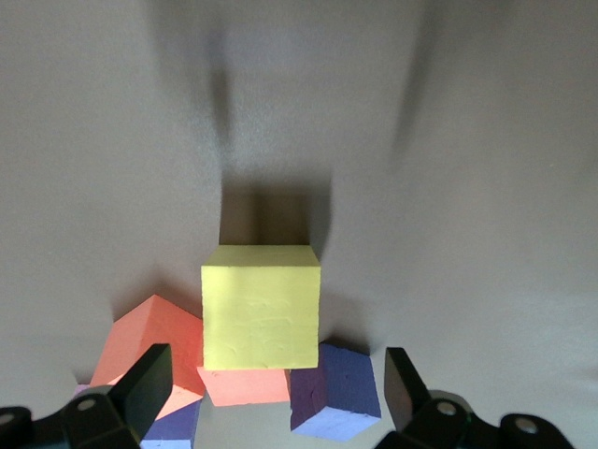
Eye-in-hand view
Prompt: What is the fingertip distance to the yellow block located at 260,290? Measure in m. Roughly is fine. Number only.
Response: 0.04

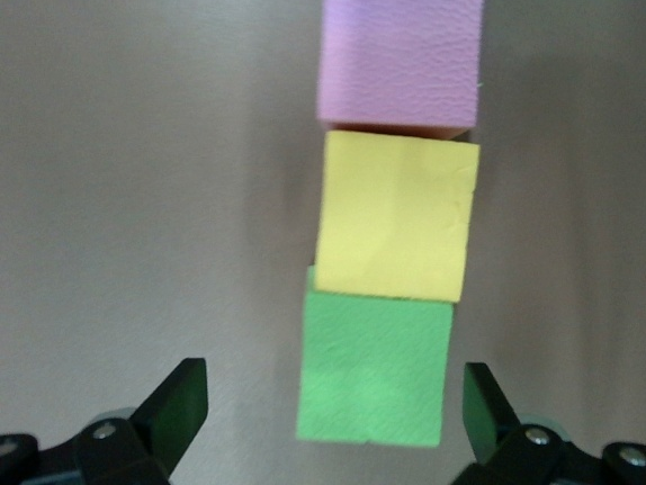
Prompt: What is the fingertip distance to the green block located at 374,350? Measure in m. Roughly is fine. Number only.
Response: 0.02

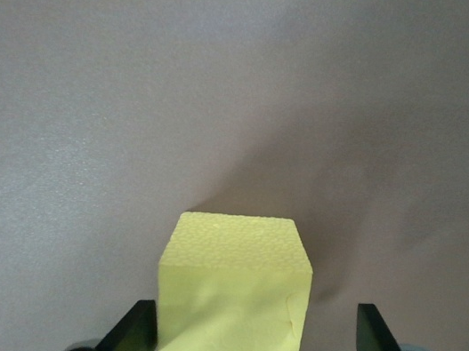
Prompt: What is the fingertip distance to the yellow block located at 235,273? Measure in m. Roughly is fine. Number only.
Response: 0.05

